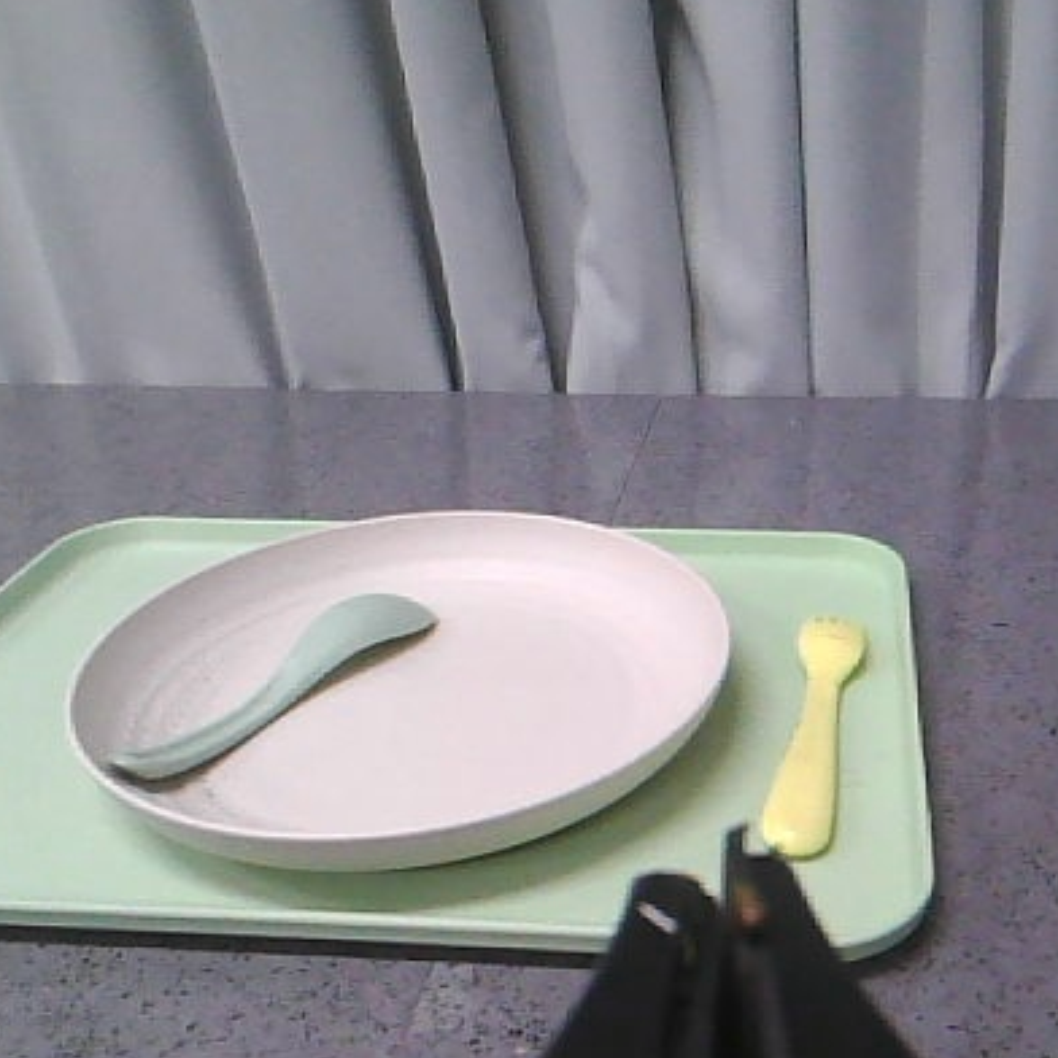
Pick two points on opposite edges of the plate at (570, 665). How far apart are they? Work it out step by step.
Actual size ≈ 21.8 cm
Edges: (68, 729), (728, 655)
Size in the image = √((728 − 68)² + (729 − 655)²) = 664 px
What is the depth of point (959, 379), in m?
0.802
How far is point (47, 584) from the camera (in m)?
0.586
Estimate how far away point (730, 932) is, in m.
0.099
